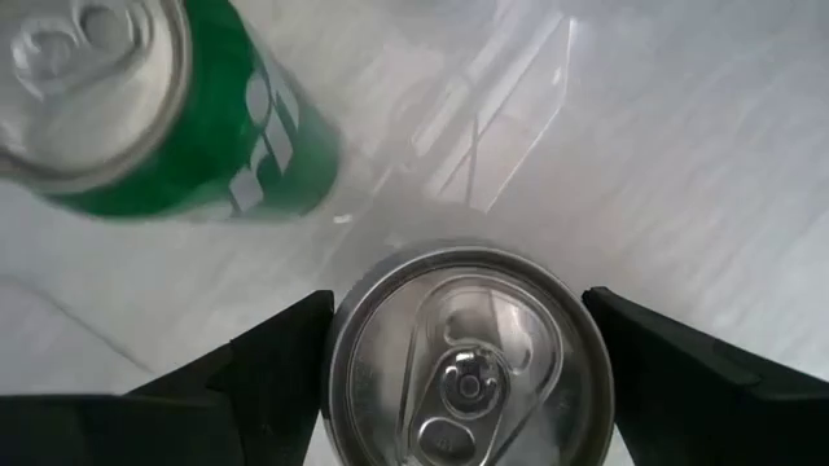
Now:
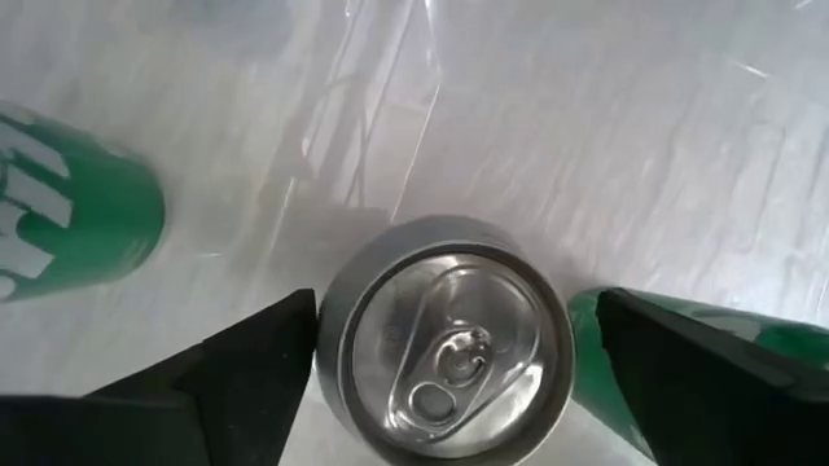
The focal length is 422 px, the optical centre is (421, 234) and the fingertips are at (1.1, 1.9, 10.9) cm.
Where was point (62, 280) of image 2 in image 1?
[257, 216]
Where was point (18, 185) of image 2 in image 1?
[269, 127]
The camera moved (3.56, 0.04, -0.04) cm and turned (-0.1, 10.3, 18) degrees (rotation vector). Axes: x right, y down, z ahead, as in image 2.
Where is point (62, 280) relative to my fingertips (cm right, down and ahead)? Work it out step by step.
Match in image 1: (257, 216)
Lens distortion: small
With the camera's turn undone = (257, 216) rotated by (0.1, -10.3, -18) degrees = (166, 283)
Parallax in x = 166 - 62 = 104 px
Pixels from centre = 166 - 421 = -255 px
Depth = (focal length * move right - pixels from centre * move ahead) / parallax = (422 * 3.56 - (-255) * (-0.04)) / 104 = (1502.32 - 10.2) / 104 = 1492.12 / 104 = 14.3 cm
Right of the camera = (x - centre x) * depth / focal length = (62 - 421) * 14.3 / 422 = -12.2 cm
Down from the camera = (y - centre y) * depth / focal length = (280 - 234) * 14.3 / 422 = 1.6 cm
From the fingertips = (right, down, depth) - fingertips = (-12.2, 1.6, 14.3) - (1.1, 1.9, 10.9) = (-13.3, -0.3, 3.4) cm
Between the fingers? no
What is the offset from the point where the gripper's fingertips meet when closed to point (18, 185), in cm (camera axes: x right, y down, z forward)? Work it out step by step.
Match in image 1: (269, 127)
Lens distortion: small
With the camera's turn undone = (269, 127) rotated by (0.1, -10.3, -18) degrees = (148, 186)
Parallax in x = 148 - 18 = 130 px
Pixels from centre = 148 - 421 = -273 px
Depth = (focal length * move right - pixels from centre * move ahead) / parallax = (422 * 3.56 - (-273) * (-0.04)) / 130 = (1502.32 - 10.92) / 130 = 1491.4 / 130 = 11.5 cm
Right of the camera = (x - centre x) * depth / focal length = (18 - 421) * 11.5 / 422 = -11.0 cm
Down from the camera = (y - centre y) * depth / focal length = (185 - 234) * 11.5 / 422 = -1.3 cm
From the fingertips = (right, down, depth) - fingertips = (-11.0, -1.3, 11.5) - (1.1, 1.9, 10.9) = (-12.1, -3.2, 0.6) cm
Between the fingers? no
